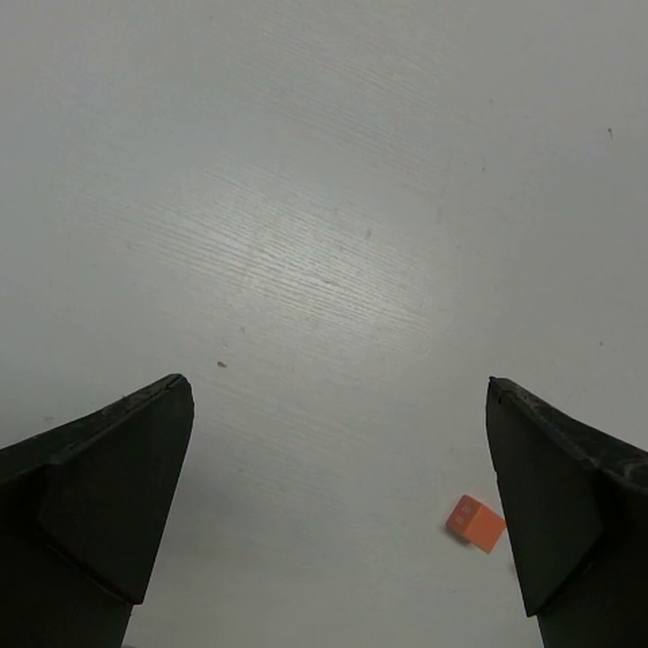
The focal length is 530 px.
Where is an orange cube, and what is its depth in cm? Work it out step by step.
Position in the image: (471, 520)
Opposite edges: (453, 510), (498, 537)
Size in pixels = √((498 − 453)² + (537 − 510)²) = 52 px
Actual size ≈ 4.0 cm
Depth = focal length × actual size / size in pixels = 530 × 4.0 / 52 = 40.8 cm
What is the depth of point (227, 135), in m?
0.40
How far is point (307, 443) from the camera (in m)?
0.41
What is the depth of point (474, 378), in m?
0.45
